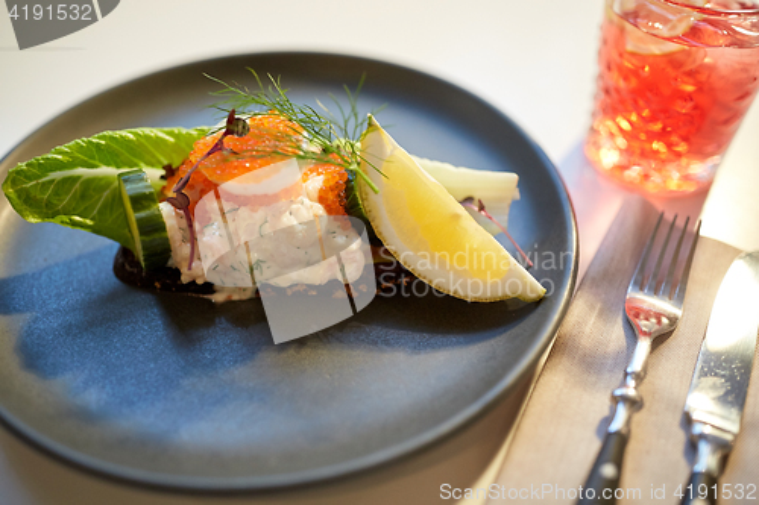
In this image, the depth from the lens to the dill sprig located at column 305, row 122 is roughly 0.265 m.
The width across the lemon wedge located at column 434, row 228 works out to 0.028 m.
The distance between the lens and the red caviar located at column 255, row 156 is 0.249 m.
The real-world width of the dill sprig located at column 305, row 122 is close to 0.039 m.
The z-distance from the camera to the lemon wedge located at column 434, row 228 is 0.252 m.
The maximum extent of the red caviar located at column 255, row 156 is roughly 0.055 m.
